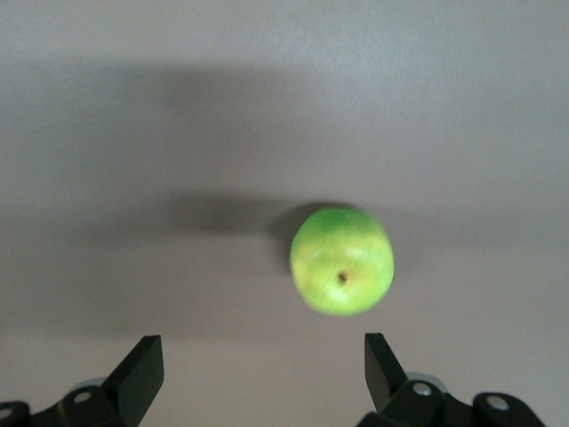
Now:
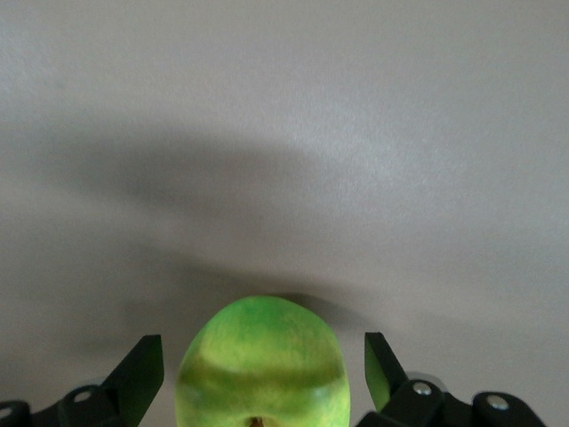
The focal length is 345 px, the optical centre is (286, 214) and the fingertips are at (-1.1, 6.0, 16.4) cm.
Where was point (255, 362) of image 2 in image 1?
[338, 240]
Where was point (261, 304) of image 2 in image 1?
[331, 211]
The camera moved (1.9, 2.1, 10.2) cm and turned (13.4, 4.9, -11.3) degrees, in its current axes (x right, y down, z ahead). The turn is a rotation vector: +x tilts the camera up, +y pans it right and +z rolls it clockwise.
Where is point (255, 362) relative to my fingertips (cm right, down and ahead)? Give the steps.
Same point in image 1: (338, 240)
Lens distortion: small
With the camera's turn undone = (338, 240) rotated by (-13.4, -4.9, 11.3) degrees = (295, 330)
Parallax in x = 295 − 255 = 40 px
Pixels from centre = 295 − 286 = 9 px
Depth = (focal length × move right − pixels from centre × move ahead) ÷ parallax = (345 × 1.9 − 9 × 10.2) ÷ 40 = (655.5 − 91.8) ÷ 40 = 563.7 ÷ 40 = 14.1 cm
Right of the camera = (x − centre x) × depth ÷ focal length = (255 − 286) × 14.1 ÷ 345 = -1.3 cm
Down from the camera = (y − centre y) × depth ÷ focal length = (362 − 214) × 14.1 ÷ 345 = 6.0 cm
Offset = (right, down, depth) − fingertips = (-1.3, 6.0, 14.1) − (-1.1, 6.0, 16.4) = (-0.2, 0.0, -2.3) cm
Between the fingers? yes
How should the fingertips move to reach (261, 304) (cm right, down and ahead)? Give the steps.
Same point in image 1: (331, 211)
Lens distortion: small
With the camera's turn undone = (331, 211) rotated by (-13.4, -4.9, 11.3) degrees = (294, 299)
Parallax in x = 294 − 261 = 33 px
Pixels from centre = 294 − 286 = 8 px
Depth = (focal length × move right − pixels from centre × move ahead) ÷ parallax = (345 × 1.9 − 8 × 10.2) ÷ 33 = (655.5 − 81.6) ÷ 33 = 573.9 ÷ 33 = 17.4 cm
Right of the camera = (x − centre x) × depth ÷ focal length = (261 − 286) × 17.4 ÷ 345 = -1.3 cm
Down from the camera = (y − centre y) × depth ÷ focal length = (304 − 214) × 17.4 ÷ 345 = 4.5 cm
Offset = (right, down, depth) − fingertips = (-1.3, 4.5, 17.4) − (-1.1, 6.0, 16.4) = (-0.2, -1.5, 1.0) cm
Between the fingers? maybe
